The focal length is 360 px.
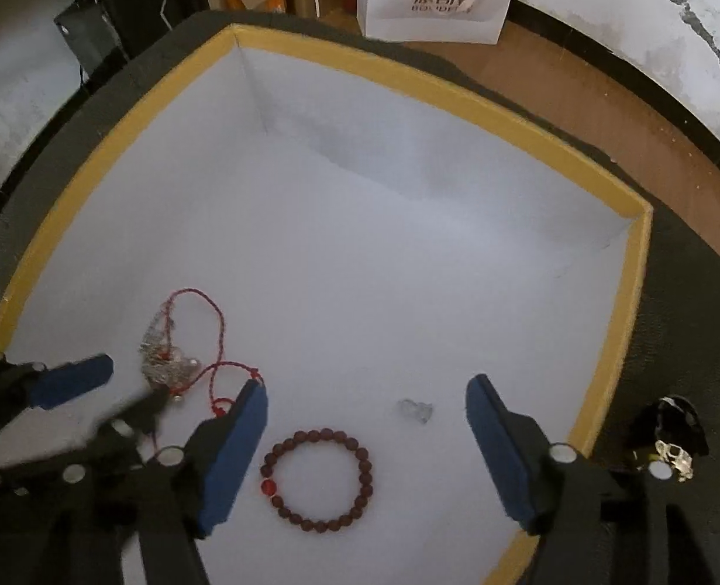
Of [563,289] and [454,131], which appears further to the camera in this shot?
[563,289]

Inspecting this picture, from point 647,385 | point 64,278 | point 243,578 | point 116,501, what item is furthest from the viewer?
point 647,385

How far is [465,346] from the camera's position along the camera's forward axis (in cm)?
20.9

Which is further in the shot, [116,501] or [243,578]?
[243,578]

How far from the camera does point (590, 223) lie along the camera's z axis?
0.490 feet

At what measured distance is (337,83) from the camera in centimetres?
16.8

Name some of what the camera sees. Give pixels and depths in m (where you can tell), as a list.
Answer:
- dark red bead bracelet (317,479)
- white box (484,239): 0.221 m

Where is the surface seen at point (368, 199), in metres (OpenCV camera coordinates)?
(0.006, -0.063, 0.236)

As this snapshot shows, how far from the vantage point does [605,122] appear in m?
0.858

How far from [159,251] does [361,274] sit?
13.8 centimetres

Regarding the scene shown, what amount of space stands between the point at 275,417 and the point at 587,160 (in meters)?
0.211

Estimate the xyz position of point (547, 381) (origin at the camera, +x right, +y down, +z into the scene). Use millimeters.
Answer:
(91, 43, 154)

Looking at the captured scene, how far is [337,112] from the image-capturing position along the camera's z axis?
0.626 ft

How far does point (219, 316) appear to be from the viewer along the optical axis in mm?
215

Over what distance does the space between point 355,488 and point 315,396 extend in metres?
0.060

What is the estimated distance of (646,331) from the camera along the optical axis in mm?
213

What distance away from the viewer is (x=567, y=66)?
0.925 meters

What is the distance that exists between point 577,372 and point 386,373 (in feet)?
0.358
